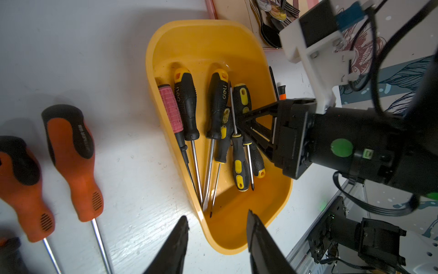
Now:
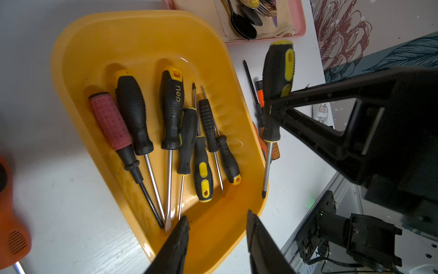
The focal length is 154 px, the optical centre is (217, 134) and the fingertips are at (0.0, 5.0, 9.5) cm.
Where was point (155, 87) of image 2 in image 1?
[206, 85]
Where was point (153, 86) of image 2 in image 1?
[205, 83]
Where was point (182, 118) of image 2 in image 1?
[224, 113]
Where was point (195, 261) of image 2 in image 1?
[228, 238]
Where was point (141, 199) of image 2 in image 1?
[188, 178]
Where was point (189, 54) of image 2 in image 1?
[231, 59]
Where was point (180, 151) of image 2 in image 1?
[219, 143]
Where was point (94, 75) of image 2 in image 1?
[160, 69]
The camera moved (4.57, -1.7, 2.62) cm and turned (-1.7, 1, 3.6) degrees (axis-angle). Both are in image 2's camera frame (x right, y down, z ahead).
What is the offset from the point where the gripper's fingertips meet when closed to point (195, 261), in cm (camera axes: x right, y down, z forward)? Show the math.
Same point in image 1: (228, 238)
Lens distortion: small
With the camera's turn undone = (228, 238) rotated by (1.7, -1, -3.6) degrees = (231, 231)
Disparity in x = 231 - 195 = 36 px
Pixels from centre = 231 - 217 = 14 px
Depth = (focal length × move right - pixels from centre × move ahead) / disparity = (154 × 4.57 - 14 × 2.62) / 36 = (703.78 - 36.68) / 36 = 667.1 / 36 = 18.5 cm
Right of the camera ≈ -2.7 cm
Down from the camera ≈ 14.3 cm
Offset = (right, down, depth) - fingertips = (-2.7, 14.3, 18.5) - (0.0, 5.0, 9.5) = (-2.7, 9.3, 9.0) cm
Would the fingertips close on that exact spot? no
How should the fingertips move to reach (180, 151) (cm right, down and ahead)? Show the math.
Same point in image 1: (219, 143)
Lens distortion: small
With the camera's turn undone = (219, 143) rotated by (1.7, -1, -3.6) degrees = (217, 138)
Disparity in x = 217 - 180 = 37 px
Pixels from centre = 217 - 217 = 0 px
Depth = (focal length × move right - pixels from centre × move ahead) / disparity = (154 × 4.57 - 0 × 2.62) / 37 = (703.78 - 0) / 37 = 703.78 / 37 = 19.0 cm
Right of the camera = (x - centre x) × depth / focal length = (180 - 217) × 19.0 / 154 = -4.6 cm
Down from the camera = (y - centre y) × depth / focal length = (151 - 134) × 19.0 / 154 = 2.1 cm
Offset = (right, down, depth) - fingertips = (-4.6, 2.1, 19.0) - (0.0, 5.0, 9.5) = (-4.6, -2.9, 9.5) cm
Would the fingertips close on that exact spot? no
